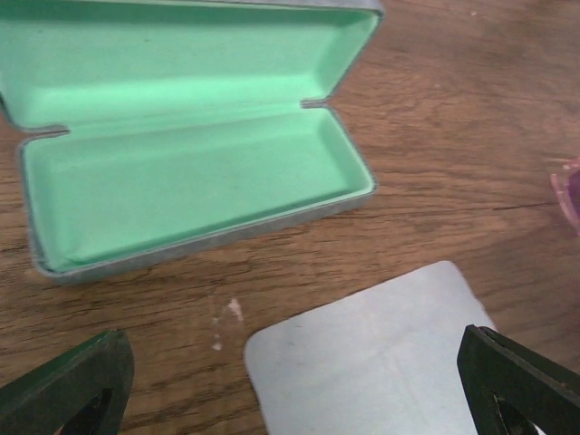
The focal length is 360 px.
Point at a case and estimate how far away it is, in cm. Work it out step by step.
Position in the image: (190, 138)
Edges: (24, 141), (352, 141)
Span in pixels = 352 - 24 = 328 px
Actual span ≈ 15.9 cm
Depth = focal length · actual span / span in pixels = 360 · 15.9 / 328 = 17.5 cm
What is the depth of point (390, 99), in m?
0.266
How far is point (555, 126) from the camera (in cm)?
32.2
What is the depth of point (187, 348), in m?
0.146
